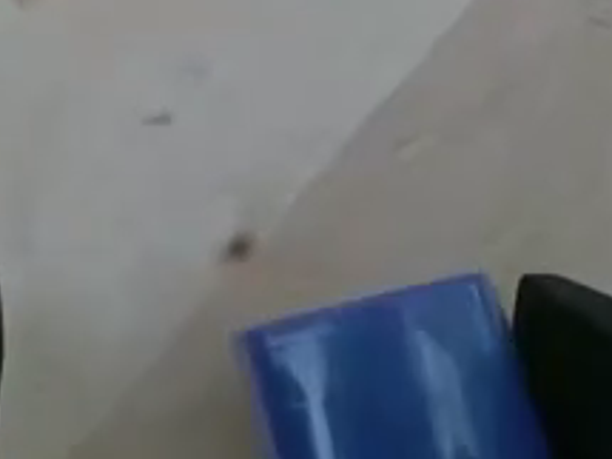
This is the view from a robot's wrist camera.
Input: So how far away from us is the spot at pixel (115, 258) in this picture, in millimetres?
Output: It's about 124 mm away.
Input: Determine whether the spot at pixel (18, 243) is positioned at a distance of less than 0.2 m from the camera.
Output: yes
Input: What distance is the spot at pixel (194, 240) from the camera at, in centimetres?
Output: Roughly 12.6 cm from the viewpoint.
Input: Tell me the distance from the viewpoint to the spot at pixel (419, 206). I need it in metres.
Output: That's 0.129 m.
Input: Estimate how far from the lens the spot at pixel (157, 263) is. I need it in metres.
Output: I'd say 0.125 m.
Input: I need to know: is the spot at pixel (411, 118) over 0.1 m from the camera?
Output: yes
